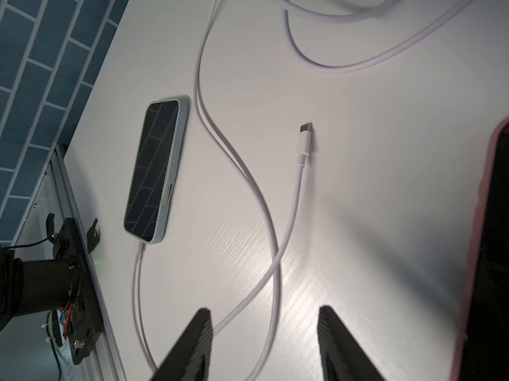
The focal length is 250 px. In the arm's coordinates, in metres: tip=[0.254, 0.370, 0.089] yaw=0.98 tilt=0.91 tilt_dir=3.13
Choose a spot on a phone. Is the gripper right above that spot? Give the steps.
Phone: at (151, 189)
Going straight down, the gripper lands at: (326, 289)
Gap right in the image ≈ -0.187 m
Gap up in the image ≈ 0.078 m
Image right, in the arm's axes = (cos(yaw), sin(yaw)) = (cos(0.98), sin(0.98)) = (0.557, 0.830)
Image up, in the arm's axes = (-sin(yaw), cos(yaw)) = (-0.830, 0.557)
Move = gap right × image right + gap up × image up = -0.187 × (0.557, 0.830) + 0.078 × (-0.830, 0.557) = (-0.169, -0.112) m
Goal = tip + move = (0.254, 0.370) + (-0.169, -0.112) = (0.085, 0.258) m
Distance to move = √((-0.169)² + (-0.112)²) = 0.203 m
Lined up (within 0.02 m)? 0.203 ≥ 0.02, so no
